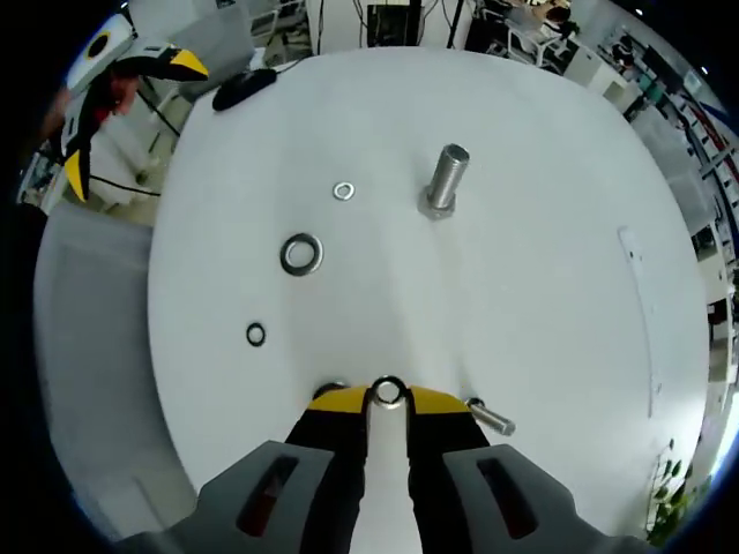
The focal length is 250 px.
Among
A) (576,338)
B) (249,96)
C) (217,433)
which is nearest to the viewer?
(217,433)

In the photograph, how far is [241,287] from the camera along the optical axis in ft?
0.58

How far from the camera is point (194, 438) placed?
141 mm

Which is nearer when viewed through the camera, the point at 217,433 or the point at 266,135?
the point at 217,433

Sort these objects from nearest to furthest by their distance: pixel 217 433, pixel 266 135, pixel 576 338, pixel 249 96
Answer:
pixel 217 433
pixel 576 338
pixel 266 135
pixel 249 96

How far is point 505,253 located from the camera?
0.19m

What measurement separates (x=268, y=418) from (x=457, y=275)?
0.18m

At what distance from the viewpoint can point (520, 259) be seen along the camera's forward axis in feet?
0.62

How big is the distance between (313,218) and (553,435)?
0.29 meters

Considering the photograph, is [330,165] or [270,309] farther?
[330,165]

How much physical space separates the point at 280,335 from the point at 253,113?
28.5 centimetres

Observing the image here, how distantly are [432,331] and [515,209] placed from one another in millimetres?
143

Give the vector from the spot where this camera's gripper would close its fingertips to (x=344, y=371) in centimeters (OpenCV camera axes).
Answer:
(-2.8, 0.1, 3.9)

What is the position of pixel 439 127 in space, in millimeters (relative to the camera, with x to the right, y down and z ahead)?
(67, -171, 227)

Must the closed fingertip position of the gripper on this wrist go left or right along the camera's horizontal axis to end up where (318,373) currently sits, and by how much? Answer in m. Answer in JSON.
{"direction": "left", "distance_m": 0.047}

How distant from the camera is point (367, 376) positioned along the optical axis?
16.3 cm

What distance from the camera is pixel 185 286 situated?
0.579ft

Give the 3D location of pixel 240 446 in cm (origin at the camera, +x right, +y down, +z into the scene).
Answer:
(-11.3, 13.4, 14.4)

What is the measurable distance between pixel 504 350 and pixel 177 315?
0.937 ft

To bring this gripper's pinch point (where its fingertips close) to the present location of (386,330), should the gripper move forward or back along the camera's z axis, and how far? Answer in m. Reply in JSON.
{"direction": "forward", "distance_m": 0.046}

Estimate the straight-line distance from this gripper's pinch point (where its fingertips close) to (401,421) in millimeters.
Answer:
50

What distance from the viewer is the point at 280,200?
0.650 ft

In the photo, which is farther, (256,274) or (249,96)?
(249,96)

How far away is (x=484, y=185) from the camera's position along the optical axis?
20.7cm

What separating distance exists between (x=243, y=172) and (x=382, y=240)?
6.53 inches

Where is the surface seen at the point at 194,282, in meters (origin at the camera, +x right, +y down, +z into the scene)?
(-0.167, 0.000, 0.178)

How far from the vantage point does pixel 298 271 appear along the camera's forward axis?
0.593ft
